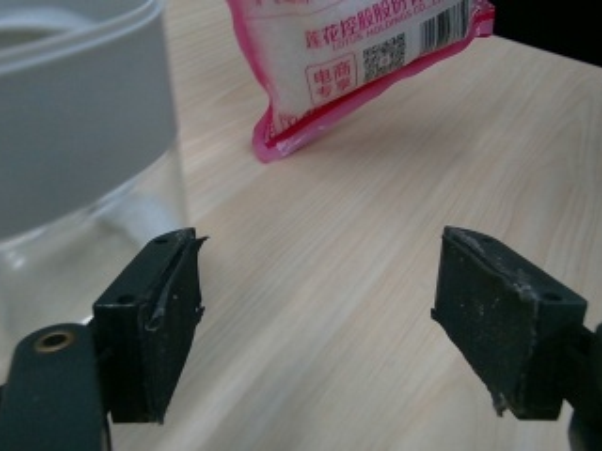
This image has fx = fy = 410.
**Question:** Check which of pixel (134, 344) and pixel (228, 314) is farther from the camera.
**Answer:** Pixel (228, 314), I'd say.

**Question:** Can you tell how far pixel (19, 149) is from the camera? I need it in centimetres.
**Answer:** 7.7cm from the camera.

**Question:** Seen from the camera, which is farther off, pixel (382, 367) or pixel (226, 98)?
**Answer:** I think pixel (226, 98).

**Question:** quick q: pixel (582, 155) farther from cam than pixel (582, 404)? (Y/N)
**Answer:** Y

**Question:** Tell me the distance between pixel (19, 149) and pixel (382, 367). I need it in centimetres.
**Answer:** It comes to 12.8cm.

